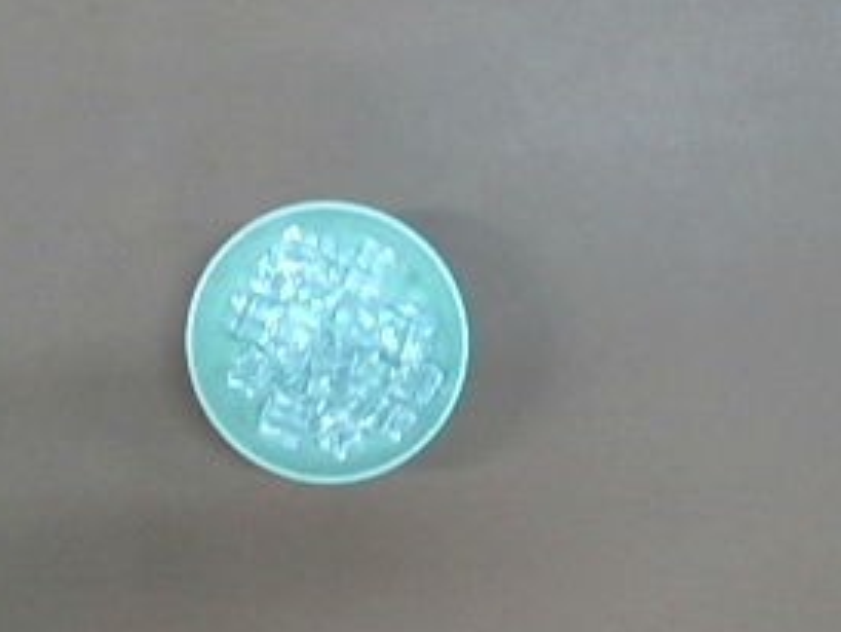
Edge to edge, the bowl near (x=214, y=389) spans 0.138 meters.
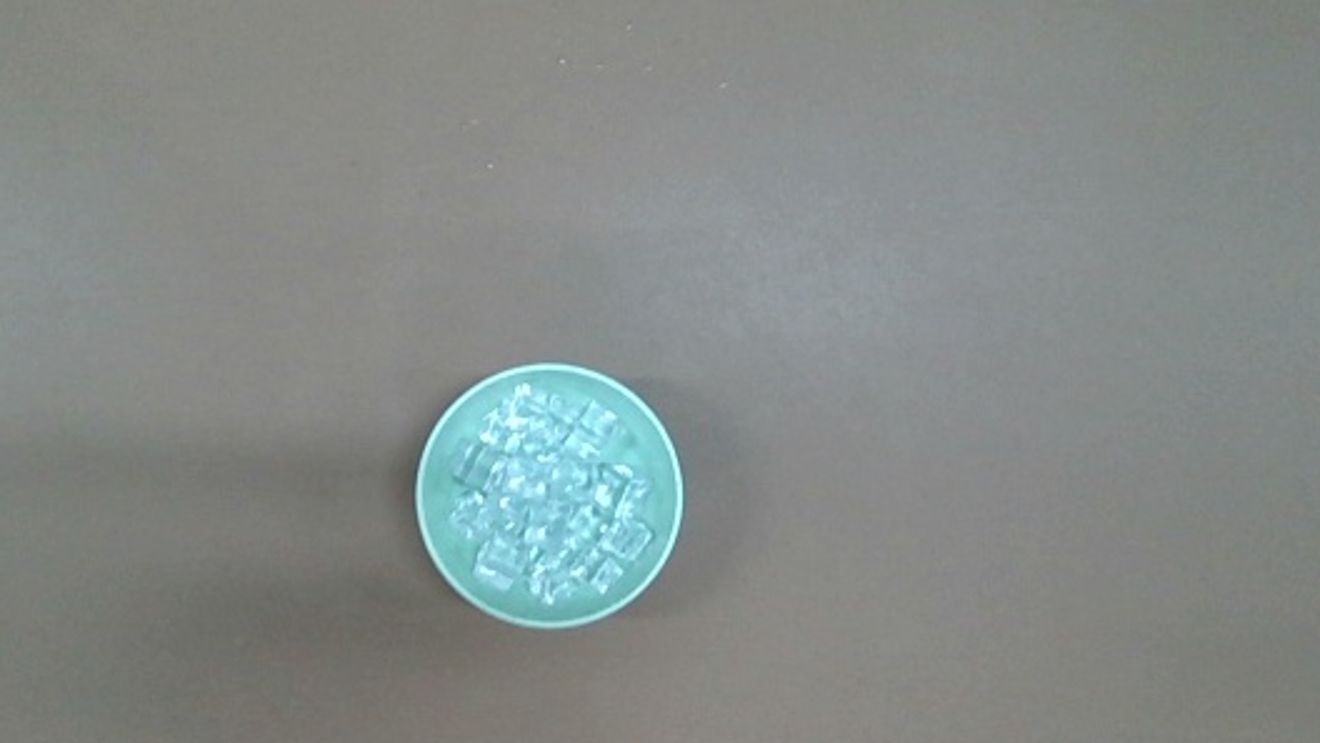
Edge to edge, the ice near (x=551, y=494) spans 0.102 meters.
